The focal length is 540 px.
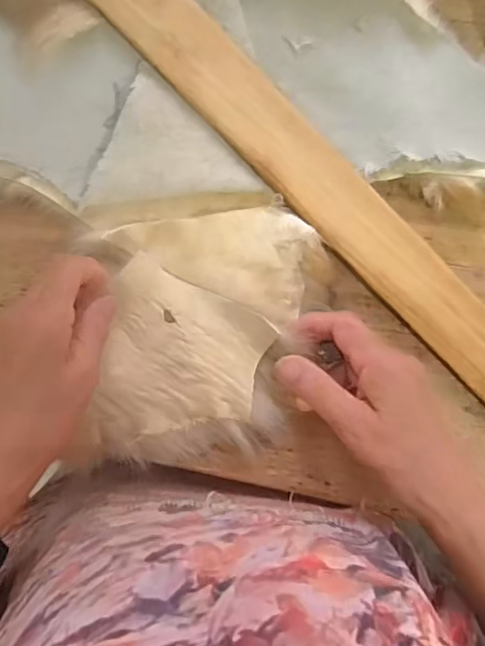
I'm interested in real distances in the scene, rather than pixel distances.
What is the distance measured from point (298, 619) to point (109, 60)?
1.145 feet

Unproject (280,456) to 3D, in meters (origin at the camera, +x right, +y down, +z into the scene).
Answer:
(0.026, 0.096, 0.396)

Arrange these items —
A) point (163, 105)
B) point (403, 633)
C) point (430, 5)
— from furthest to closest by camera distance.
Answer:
point (430, 5)
point (163, 105)
point (403, 633)

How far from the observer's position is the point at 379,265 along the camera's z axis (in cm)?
38.8

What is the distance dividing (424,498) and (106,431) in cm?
19.8

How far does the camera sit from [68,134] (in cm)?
36.4

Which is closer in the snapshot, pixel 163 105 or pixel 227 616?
pixel 227 616

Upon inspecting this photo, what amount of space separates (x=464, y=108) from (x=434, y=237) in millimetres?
96

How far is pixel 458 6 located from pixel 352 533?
0.387 m

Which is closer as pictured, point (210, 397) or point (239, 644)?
point (239, 644)

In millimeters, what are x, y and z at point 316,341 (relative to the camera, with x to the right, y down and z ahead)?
(48, 11, 356)

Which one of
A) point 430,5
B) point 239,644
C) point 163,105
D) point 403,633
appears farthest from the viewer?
point 430,5

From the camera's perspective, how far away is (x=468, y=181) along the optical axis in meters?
0.396

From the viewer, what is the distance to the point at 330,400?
0.317m

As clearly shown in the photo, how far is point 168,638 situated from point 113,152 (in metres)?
0.287

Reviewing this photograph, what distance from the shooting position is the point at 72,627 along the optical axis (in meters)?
0.231

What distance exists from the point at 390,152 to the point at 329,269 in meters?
0.096

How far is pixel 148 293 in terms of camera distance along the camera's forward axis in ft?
1.177

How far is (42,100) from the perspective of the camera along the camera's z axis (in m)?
0.358

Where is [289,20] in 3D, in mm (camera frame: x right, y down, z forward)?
(34, -221, 379)

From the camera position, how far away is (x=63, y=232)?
0.370m

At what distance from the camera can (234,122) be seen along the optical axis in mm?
365

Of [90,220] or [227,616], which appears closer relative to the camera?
[227,616]
